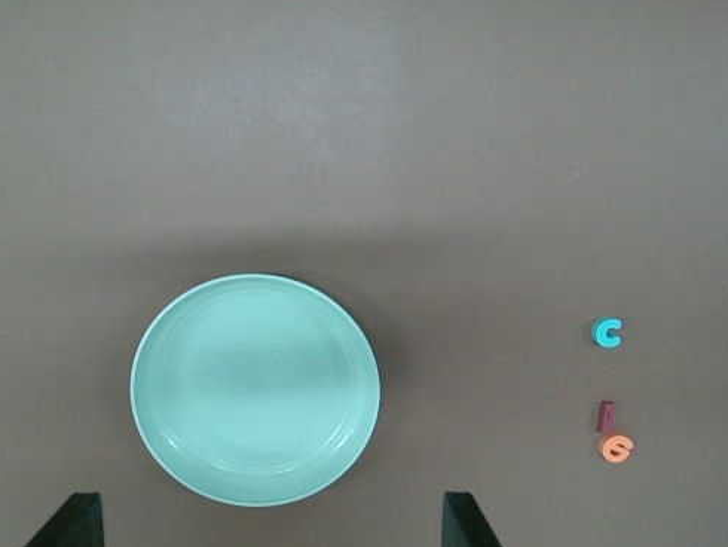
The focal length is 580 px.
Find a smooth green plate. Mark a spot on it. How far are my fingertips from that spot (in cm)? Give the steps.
Where the fingertips would meet: at (274, 505), depth ~ 16.4 cm
Smooth green plate: at (254, 373), depth ~ 47.4 cm
Ahead = object depth - fingertip depth = 47.4 - 16.4 = 31.0 cm
Right of the fingertips ~ -3.6 cm
Down from the fingertips ~ 0.9 cm
Distance = sqrt(ahead**2 + right**2 + down**2) = sqrt(31.0**2 + (-3.6)**2 + 0.9**2) = 31.2 cm
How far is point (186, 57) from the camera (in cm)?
42.5
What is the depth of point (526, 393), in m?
0.489
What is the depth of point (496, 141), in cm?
44.4
